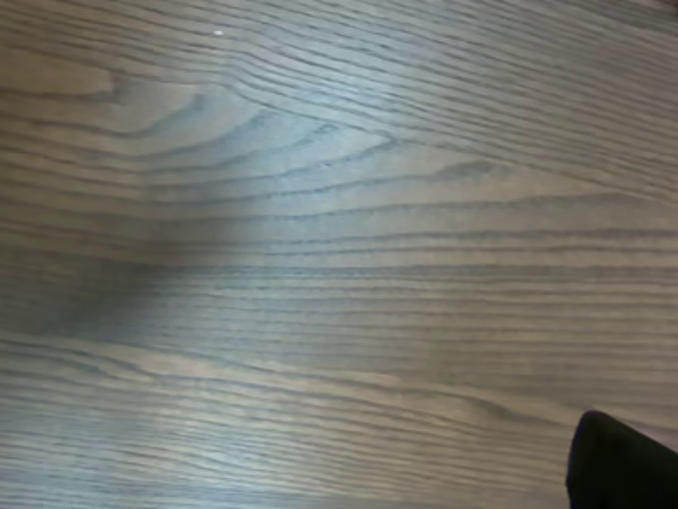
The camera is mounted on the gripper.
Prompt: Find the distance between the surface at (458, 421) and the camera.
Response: 32.1cm.

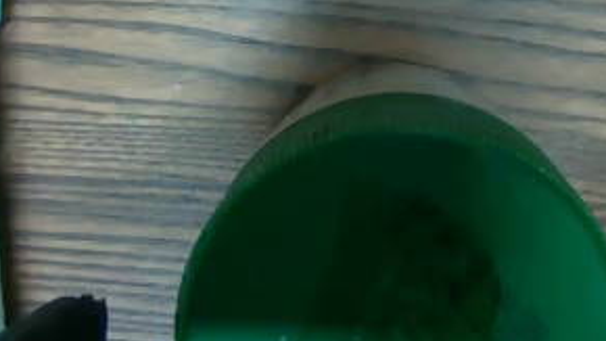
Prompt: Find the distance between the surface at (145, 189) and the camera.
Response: 18.7cm.

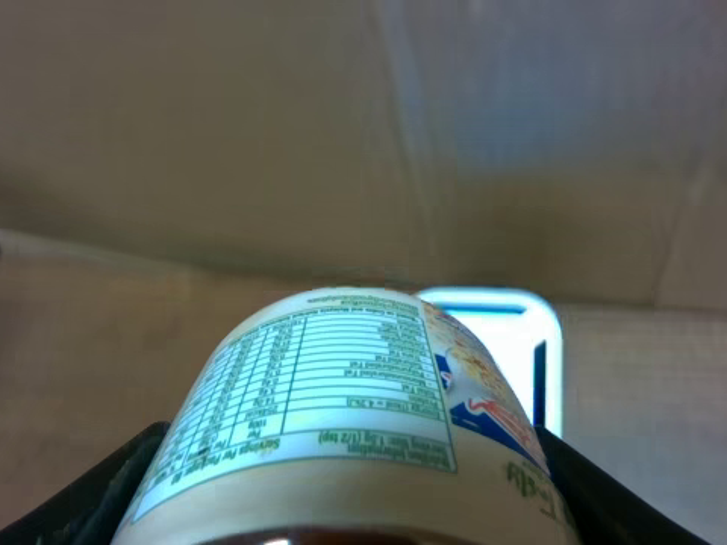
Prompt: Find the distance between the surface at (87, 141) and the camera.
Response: 34.3cm.

